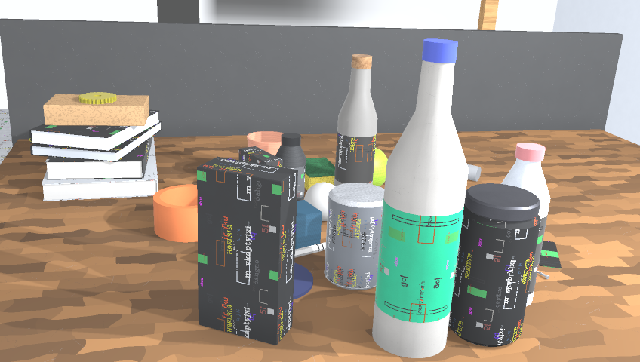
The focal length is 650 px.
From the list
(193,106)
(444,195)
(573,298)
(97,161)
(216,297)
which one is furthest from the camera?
(193,106)

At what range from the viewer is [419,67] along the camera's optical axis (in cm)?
141.3

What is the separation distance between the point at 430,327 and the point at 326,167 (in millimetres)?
498

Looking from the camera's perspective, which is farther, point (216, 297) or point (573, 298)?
point (573, 298)

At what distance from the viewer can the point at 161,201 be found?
86.0 centimetres

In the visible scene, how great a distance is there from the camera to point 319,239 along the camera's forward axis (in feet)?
2.829

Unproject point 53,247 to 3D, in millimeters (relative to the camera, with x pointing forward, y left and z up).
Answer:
(823, 339, -85)

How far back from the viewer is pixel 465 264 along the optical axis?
2.100 ft

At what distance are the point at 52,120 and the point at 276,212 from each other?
584 millimetres

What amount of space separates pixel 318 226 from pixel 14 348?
1.270ft

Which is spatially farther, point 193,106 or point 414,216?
point 193,106

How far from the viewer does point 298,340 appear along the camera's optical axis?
2.136 feet

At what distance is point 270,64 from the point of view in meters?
1.334

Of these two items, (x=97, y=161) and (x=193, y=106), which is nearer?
(x=97, y=161)

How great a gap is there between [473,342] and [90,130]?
2.175 ft

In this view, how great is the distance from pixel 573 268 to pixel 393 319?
0.335 m

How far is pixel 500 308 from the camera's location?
0.635m

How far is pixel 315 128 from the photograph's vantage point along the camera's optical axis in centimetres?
140.4

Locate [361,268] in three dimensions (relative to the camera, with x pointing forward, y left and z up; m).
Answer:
(0.742, -0.047, -0.100)

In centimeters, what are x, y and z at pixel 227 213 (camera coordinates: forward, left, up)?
(61.4, 8.8, -3.0)

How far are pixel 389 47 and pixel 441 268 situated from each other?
33.89 inches

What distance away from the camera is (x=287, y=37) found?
132.4 cm

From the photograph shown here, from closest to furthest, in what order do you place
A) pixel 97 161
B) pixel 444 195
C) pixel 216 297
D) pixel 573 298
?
pixel 444 195 → pixel 216 297 → pixel 573 298 → pixel 97 161
